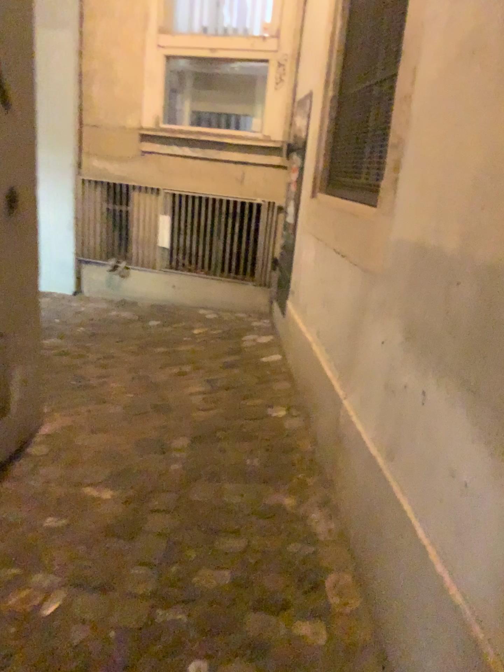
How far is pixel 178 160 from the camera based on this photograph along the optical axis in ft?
12.6

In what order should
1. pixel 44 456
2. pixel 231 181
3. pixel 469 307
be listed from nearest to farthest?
pixel 469 307, pixel 44 456, pixel 231 181

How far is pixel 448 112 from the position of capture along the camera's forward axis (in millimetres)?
1175

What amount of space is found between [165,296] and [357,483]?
2.78 meters

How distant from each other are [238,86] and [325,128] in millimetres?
1420

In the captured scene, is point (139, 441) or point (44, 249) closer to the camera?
point (139, 441)

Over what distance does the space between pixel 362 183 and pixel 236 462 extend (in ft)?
3.73

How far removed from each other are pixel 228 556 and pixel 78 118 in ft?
11.2

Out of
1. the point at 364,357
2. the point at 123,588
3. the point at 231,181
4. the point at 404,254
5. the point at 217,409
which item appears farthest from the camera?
the point at 231,181

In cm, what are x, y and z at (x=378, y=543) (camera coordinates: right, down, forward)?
(32, 53, 138)

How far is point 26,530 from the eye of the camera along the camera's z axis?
1.63 meters

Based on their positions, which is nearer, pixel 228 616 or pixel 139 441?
pixel 228 616

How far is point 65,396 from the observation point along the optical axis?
2467 mm

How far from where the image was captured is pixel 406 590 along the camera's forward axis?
1180 millimetres

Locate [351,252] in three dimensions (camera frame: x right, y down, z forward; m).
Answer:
(0.34, -0.26, 1.84)

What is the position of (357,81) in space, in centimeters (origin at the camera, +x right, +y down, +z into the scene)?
(43, -101, 225)

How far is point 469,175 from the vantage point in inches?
42.4

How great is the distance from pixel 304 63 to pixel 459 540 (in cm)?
291

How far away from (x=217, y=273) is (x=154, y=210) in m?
0.65

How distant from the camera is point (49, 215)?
4281 millimetres

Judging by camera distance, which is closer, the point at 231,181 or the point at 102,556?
the point at 102,556

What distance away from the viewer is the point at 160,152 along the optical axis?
3.87m

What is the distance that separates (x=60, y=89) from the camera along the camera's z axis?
3945 millimetres
